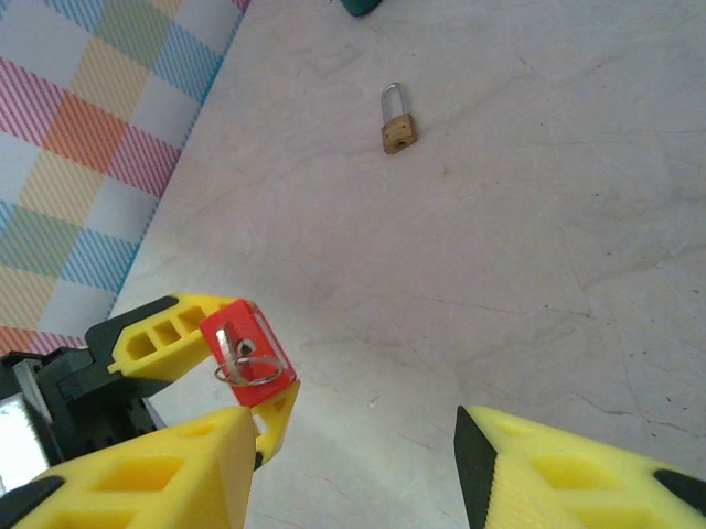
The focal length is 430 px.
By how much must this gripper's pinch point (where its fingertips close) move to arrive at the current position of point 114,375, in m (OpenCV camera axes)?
(-0.096, 0.009, 0.081)

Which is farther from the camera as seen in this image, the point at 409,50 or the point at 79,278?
the point at 79,278

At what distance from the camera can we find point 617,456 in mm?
68

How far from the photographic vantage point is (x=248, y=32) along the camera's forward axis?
0.655 metres

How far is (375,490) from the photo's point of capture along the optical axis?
0.999 feet

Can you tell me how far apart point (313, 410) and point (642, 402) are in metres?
0.233

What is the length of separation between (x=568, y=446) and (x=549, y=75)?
1.024 feet

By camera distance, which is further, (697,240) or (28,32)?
(28,32)

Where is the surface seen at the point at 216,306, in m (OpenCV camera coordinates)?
(-0.060, 0.019, 0.198)

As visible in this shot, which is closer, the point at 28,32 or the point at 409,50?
the point at 409,50

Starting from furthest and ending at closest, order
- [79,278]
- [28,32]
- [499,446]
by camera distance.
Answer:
[79,278]
[28,32]
[499,446]

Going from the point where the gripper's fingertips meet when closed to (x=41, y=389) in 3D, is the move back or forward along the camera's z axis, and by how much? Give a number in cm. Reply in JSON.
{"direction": "forward", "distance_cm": 7.7}

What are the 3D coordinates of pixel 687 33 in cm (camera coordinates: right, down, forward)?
(20.5, -14.0, 26.0)

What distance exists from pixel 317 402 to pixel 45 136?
54.9cm

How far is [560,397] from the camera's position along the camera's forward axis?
24.7cm

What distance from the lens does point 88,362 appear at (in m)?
0.174

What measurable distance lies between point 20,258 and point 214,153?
1.048ft

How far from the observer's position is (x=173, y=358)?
192mm

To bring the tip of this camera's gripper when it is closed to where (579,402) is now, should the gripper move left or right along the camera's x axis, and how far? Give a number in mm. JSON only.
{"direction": "right", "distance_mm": 128}

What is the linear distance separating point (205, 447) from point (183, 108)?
2.452 feet

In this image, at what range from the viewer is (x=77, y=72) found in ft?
1.984

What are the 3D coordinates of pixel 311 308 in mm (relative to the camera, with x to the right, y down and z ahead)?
(-33, 38, 397)

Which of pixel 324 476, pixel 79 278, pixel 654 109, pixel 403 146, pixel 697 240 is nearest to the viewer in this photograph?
pixel 697 240

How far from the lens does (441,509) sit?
27.2cm

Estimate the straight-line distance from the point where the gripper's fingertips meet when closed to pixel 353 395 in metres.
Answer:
0.256

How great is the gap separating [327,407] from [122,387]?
0.644 feet

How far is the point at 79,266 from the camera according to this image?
2.203 ft
